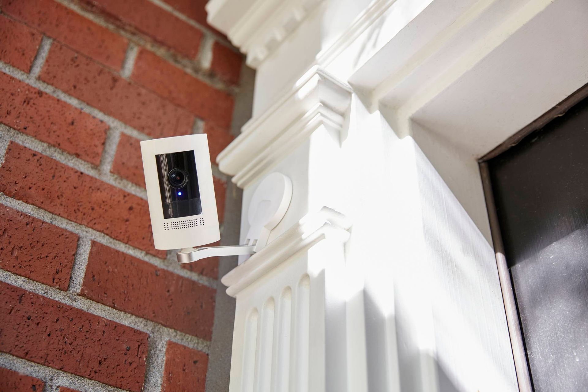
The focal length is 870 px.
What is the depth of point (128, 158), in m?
1.04
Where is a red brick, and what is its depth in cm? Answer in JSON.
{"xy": [114, 94], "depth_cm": 107.1}
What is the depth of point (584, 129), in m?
0.88
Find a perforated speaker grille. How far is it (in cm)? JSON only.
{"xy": [183, 224], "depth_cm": 88.7}
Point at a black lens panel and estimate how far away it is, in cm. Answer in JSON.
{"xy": [179, 184], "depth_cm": 88.8}
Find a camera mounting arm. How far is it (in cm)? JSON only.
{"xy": [257, 218], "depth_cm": 97.1}
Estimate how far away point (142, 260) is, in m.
0.98
